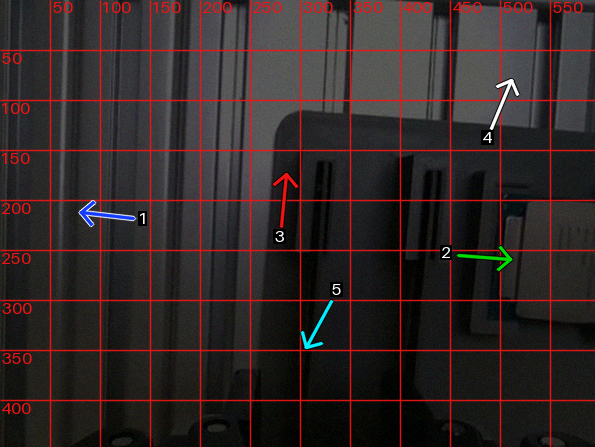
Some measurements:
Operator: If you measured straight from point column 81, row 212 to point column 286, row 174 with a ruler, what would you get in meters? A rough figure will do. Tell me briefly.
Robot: About 0.08 metres, straight-line.
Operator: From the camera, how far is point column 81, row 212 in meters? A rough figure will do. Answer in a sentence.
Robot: That's 0.21 metres.
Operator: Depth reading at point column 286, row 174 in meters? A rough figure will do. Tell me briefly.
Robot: Roughly 0.20 metres.
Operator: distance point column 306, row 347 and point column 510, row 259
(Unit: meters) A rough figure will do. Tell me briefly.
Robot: Around 0.08 metres, point to point.
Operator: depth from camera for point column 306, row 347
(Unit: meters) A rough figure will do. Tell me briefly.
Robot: Depth: 0.20 metres.
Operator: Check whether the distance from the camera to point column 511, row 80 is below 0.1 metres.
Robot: no
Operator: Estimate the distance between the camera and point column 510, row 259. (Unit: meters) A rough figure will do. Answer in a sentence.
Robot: It's roughly 0.19 metres from the lens.
